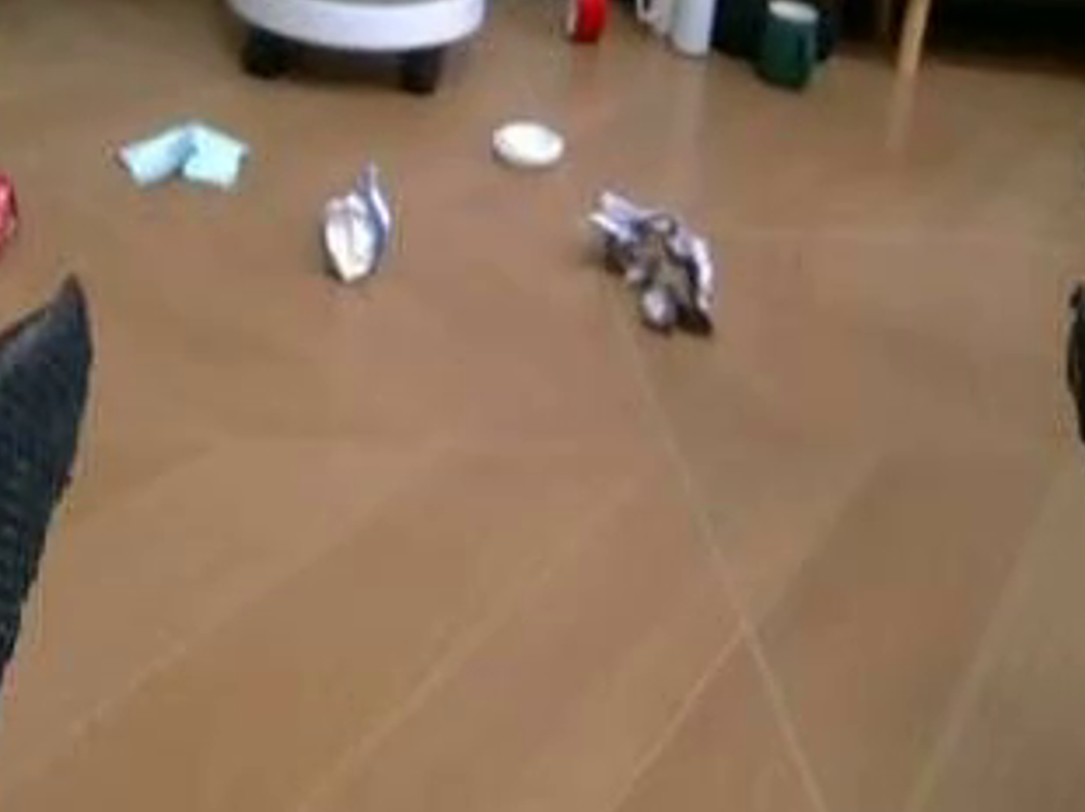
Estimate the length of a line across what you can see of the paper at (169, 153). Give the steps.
Actual size ≈ 15.7 cm
Edge pixels: (120, 151), (246, 157)
Size in pixels = √((246 - 120)² + (157 - 151)²) = 126 px
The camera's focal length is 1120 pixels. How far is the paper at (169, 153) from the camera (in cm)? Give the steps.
Depth = focal length · actual size / size in pixels = 1120 · 15.7 / 126 = 139.6 cm
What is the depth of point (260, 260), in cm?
123.7
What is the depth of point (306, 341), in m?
1.120
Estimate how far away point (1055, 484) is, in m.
1.047
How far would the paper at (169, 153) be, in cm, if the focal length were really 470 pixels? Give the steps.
Depth = focal length · actual size / size in pixels = 470 · 15.7 / 126 = 58.6 cm
